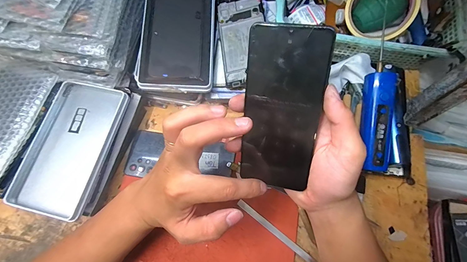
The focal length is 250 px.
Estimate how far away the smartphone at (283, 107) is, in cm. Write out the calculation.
Opposite edges: (295, 24), (268, 185)
Actual size across the line of sight ≈ 15.6 cm
Size in pixels = √((295 − 268)² + (185 − 24)²) = 163 px
Depth = focal length × actual size ÷ size in pixels = 250 × 15.6 ÷ 163 = 23.9 cm
